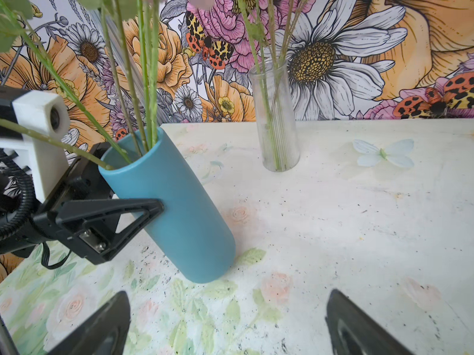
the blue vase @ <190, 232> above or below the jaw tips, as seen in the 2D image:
Above.
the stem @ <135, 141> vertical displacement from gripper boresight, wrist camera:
Up by 3.3 centimetres.
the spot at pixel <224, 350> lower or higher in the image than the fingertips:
Lower.
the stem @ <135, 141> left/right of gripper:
Left.
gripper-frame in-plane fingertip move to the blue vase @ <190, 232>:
Left by 4.6 centimetres, down by 6.3 centimetres.
